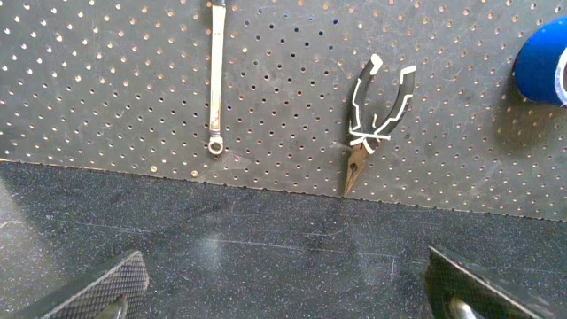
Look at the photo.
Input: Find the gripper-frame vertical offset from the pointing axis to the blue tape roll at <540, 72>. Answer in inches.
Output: up by 1.0
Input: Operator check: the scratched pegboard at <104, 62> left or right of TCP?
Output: left
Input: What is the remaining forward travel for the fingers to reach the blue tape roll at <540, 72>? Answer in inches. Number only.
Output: 9.4
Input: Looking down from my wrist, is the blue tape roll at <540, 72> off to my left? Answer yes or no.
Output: No.
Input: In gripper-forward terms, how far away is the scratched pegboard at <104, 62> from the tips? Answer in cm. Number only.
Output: 24.7
